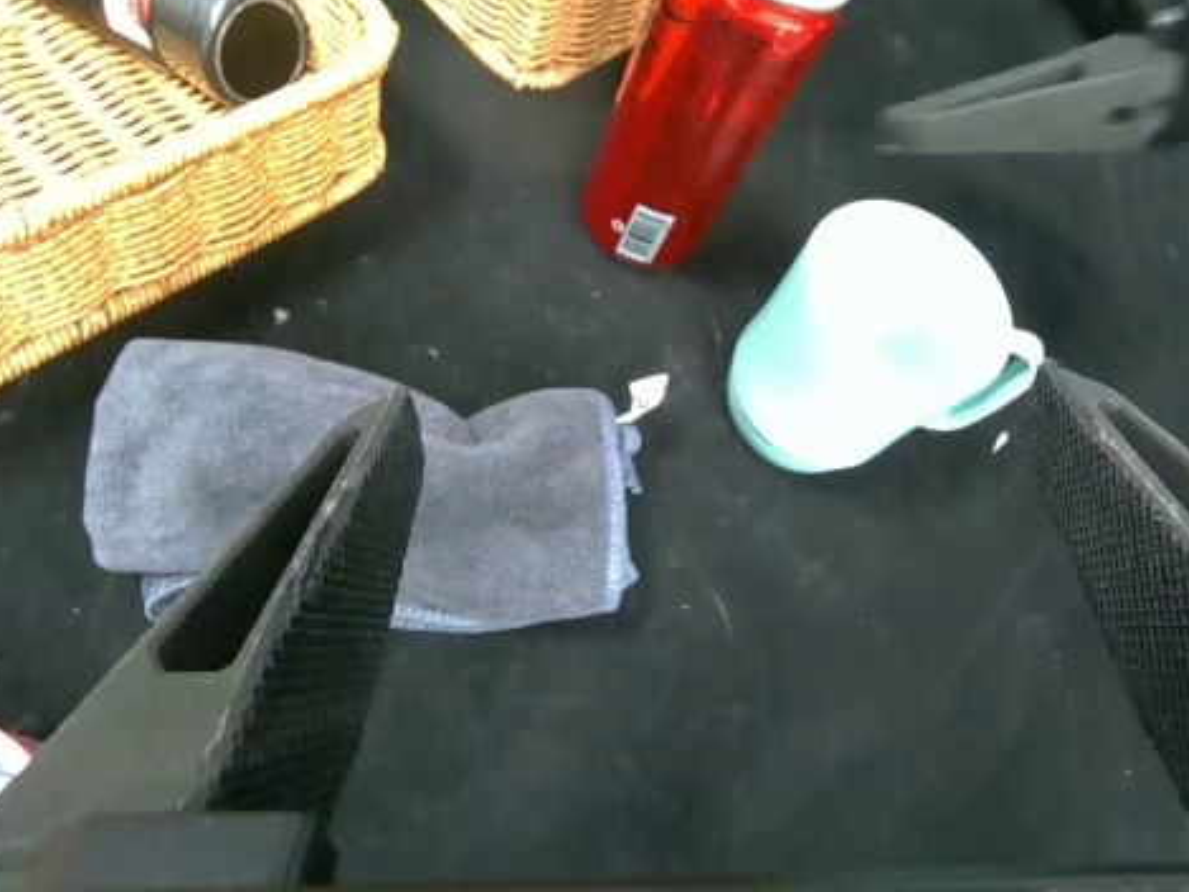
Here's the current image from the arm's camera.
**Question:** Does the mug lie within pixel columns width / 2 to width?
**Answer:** yes

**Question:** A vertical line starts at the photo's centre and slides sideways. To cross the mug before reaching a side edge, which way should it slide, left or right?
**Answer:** right

